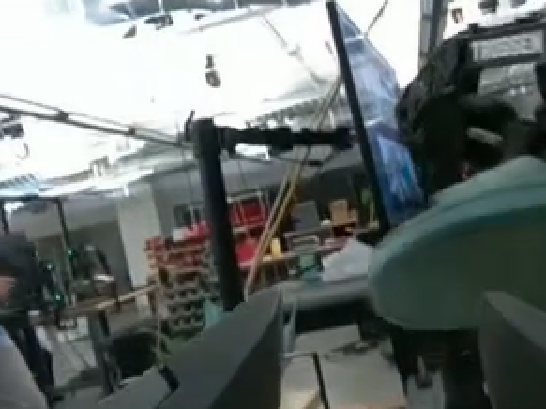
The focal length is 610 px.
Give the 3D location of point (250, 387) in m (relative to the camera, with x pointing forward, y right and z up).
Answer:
(0.079, -0.003, -0.024)

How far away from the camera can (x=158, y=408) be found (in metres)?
0.066

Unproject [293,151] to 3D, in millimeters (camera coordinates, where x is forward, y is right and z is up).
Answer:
(1331, 48, 116)

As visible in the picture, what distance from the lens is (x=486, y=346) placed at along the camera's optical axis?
0.330 ft

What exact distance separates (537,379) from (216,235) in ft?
3.585

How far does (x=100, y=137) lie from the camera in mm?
5258

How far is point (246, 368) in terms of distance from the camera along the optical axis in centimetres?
7.6

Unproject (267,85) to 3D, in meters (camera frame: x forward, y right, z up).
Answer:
(5.003, -0.036, 0.970)

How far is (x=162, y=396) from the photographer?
0.068 m

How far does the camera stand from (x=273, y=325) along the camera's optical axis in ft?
0.297

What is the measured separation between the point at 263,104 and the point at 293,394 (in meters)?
4.561

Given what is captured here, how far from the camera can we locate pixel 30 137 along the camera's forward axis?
5064 millimetres

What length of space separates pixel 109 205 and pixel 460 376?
15.514 ft

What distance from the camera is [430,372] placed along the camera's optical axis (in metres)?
0.766

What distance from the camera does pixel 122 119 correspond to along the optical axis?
5205 millimetres
